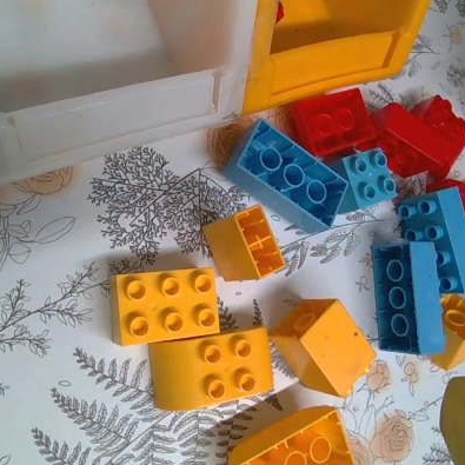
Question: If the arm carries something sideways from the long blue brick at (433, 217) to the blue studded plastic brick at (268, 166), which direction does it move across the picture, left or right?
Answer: left

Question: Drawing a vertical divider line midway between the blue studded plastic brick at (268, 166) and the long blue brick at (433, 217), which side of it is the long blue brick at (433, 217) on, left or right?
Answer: right

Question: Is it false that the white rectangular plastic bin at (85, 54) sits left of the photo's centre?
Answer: no

